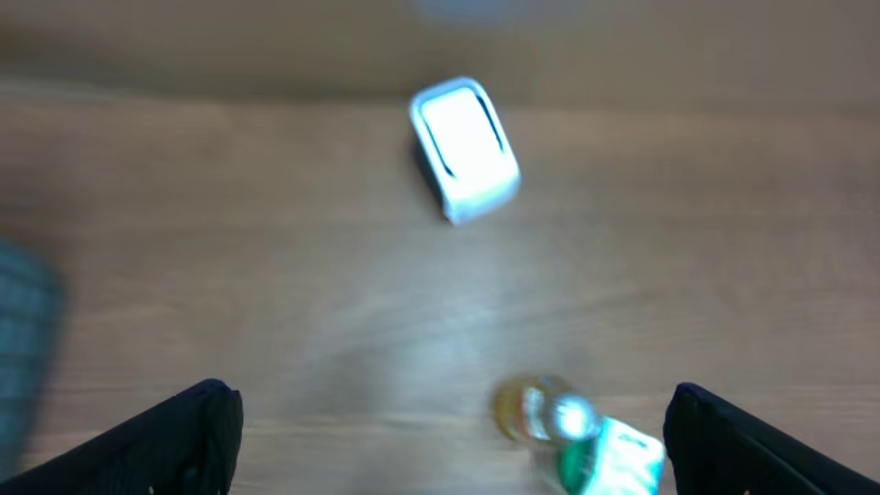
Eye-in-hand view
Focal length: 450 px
1. If the pale green packet stays put, which way does the white box-shaped scanner go to reach it, right or left?
right
2. Is the white box-shaped scanner narrow enough to grasp if the fingers open to 5 centimetres? Reply YES or NO.
NO
3. In the image, is the white box-shaped scanner down or up with respect to the pale green packet?
up
